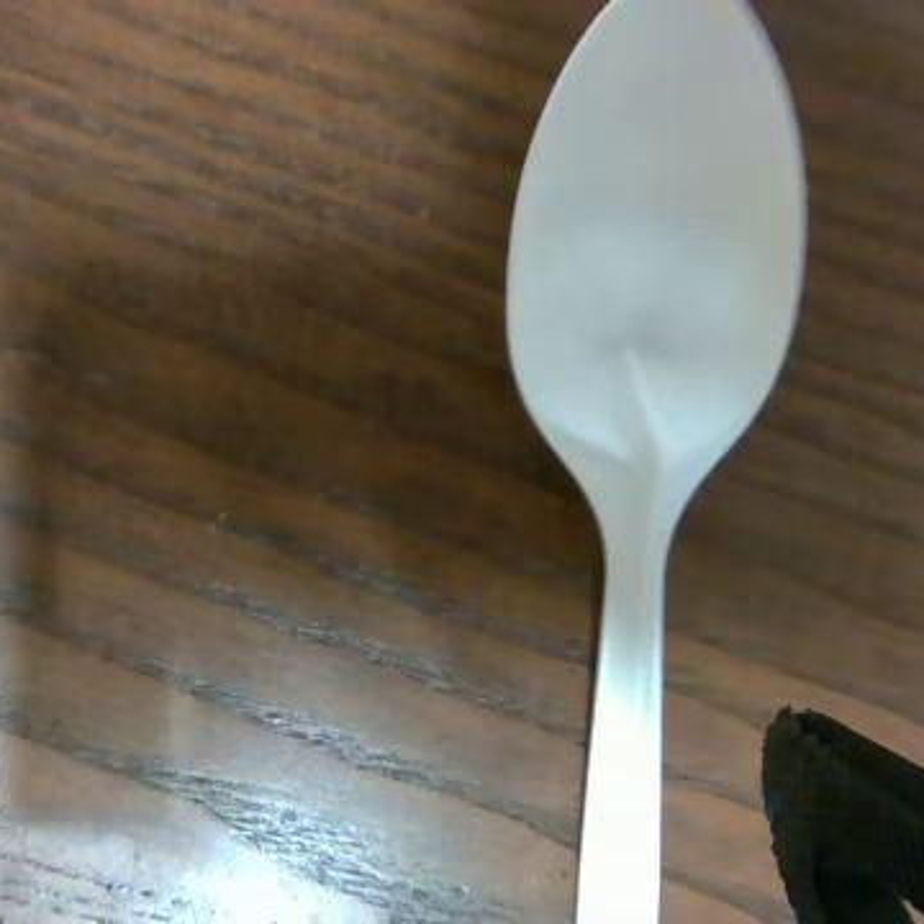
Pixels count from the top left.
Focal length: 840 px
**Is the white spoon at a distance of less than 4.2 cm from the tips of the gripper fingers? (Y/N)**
N

